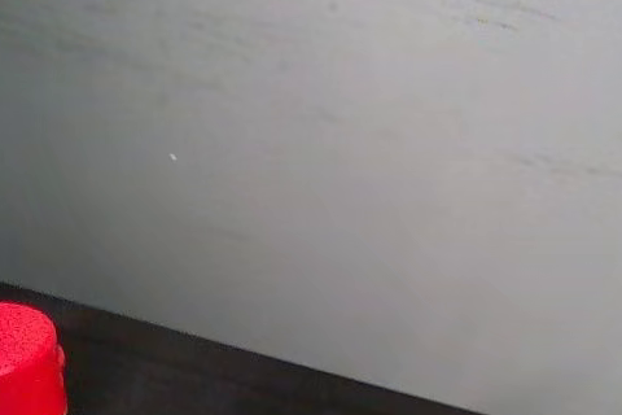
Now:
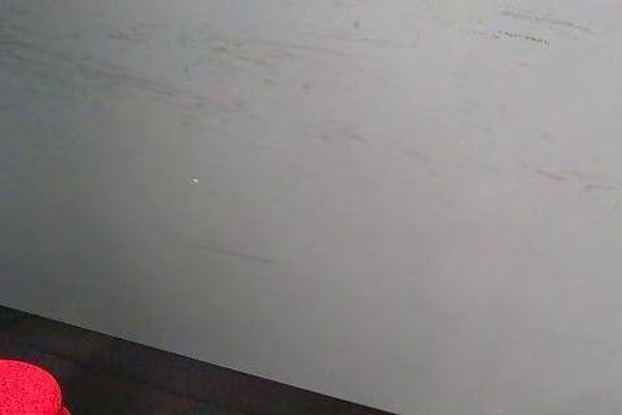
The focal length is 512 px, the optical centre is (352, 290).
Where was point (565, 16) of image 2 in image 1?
[535, 4]
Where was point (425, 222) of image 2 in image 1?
[398, 202]
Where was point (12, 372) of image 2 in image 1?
[11, 315]
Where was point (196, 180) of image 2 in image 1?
[174, 157]
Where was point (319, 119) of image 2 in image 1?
[296, 99]
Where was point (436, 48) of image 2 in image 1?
[410, 32]
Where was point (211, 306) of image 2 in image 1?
[190, 281]
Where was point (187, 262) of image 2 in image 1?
[165, 237]
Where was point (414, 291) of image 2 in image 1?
[387, 268]
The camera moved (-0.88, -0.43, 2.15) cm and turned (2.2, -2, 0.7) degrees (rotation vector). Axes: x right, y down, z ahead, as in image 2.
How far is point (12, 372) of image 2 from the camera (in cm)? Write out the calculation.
Same point in image 1: (11, 315)
Lens distortion: small
With the camera's turn undone = (11, 315) rotated by (-2.2, 2, -0.7) degrees = (36, 338)
Shift in y = 338 - 372 = -34 px
Pixels from centre = 338 - 290 = 48 px
Depth = (focal length * move down - pixels from centre * move ahead) / shift = (512 * (-0.43) - 48 * 2.15) / (-34) = (-220.16 - 103.2) / (-34) = -323.36 / (-34) = 9.5 cm
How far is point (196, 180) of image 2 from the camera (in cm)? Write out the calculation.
Same point in image 1: (174, 157)
Lens distortion: small
With the camera's turn undone = (174, 157) rotated by (-2.2, 2, -0.7) degrees = (194, 181)
Shift in x = 194 - 196 = -2 px, too small to triangulate
Estimated depth: about 64.1 cm
